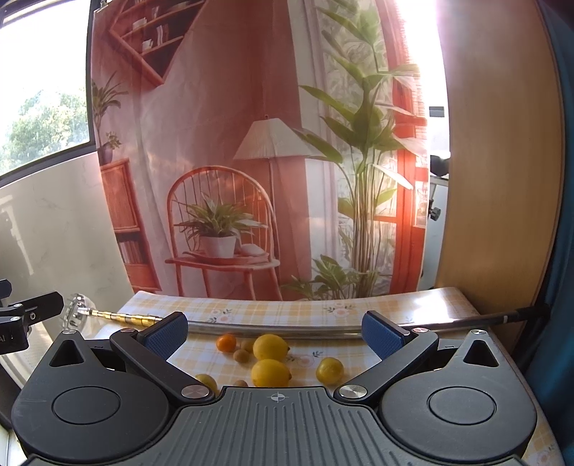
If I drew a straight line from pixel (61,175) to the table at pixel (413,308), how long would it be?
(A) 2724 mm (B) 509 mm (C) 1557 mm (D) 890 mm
(C) 1557 mm
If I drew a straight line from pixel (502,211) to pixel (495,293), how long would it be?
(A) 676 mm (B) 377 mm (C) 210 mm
(C) 210 mm
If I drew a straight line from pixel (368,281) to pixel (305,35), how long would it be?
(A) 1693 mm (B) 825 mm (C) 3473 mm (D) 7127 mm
(B) 825 mm
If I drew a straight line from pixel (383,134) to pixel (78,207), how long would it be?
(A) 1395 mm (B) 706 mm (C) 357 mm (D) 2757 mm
(A) 1395 mm
